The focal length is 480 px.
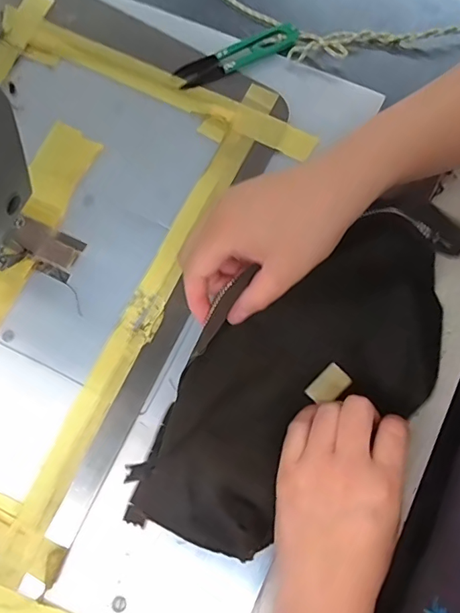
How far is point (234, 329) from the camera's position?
320 mm

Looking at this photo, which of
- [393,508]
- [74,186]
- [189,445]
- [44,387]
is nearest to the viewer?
[393,508]

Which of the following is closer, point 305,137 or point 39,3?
point 305,137

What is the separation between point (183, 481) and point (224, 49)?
33.7 cm

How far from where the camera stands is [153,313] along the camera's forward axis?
1.141 feet

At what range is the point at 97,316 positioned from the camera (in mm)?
350

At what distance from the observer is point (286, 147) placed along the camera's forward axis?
0.373m

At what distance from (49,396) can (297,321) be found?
0.181 meters

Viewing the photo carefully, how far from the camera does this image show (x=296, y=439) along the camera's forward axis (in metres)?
0.285

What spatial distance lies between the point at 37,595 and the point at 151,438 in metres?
0.118

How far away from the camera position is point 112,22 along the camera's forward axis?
414 millimetres

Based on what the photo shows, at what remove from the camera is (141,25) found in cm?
41.0

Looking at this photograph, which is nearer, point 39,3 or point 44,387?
point 44,387

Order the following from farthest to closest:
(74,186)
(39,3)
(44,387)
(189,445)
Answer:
(39,3) > (74,186) > (44,387) > (189,445)

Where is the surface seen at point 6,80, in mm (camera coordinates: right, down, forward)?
(-184, -186, 399)

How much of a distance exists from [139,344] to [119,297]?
1.55 inches

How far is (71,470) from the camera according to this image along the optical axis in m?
0.324

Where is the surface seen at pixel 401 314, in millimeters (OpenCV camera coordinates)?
(121, 6, 334)

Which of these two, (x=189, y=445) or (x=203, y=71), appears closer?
(x=189, y=445)

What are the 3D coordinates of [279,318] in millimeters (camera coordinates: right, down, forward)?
(34, 9, 326)

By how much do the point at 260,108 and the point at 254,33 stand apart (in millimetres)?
76

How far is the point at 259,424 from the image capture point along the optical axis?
31.4 centimetres

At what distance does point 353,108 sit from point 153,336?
24.4cm
